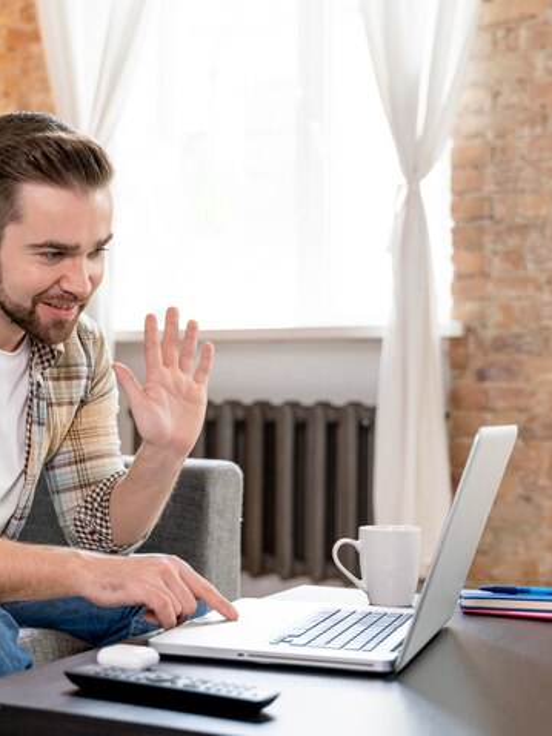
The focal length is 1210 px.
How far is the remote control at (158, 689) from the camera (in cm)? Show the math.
Edge pixels: (64, 673), (270, 705)
Actual span across the line of sight ≈ 16.8 cm
Span in pixels = √((270 - 64)² + (705 - 673)²) = 208 px
Distance from the camera = focal length · actual span / span in pixels = 1210 · 16.8 / 208 = 97.7 cm
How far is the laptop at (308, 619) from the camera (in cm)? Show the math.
Edge pixels: (160, 654), (518, 427)
Actual span across the line of sight ≈ 43.2 cm
Span in pixels = √((518 - 160)² + (654 - 427)²) = 424 px
Distance from the camera = focal length · actual span / span in pixels = 1210 · 43.2 / 424 = 123.3 cm
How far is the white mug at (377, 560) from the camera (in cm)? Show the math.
Edge pixels: (331, 554), (421, 554)
Actual span across the line of sight ≈ 11.3 cm
Span in pixels = 421 - 331 = 90 px
Distance from the camera = focal length · actual span / span in pixels = 1210 · 11.3 / 90 = 151.9 cm
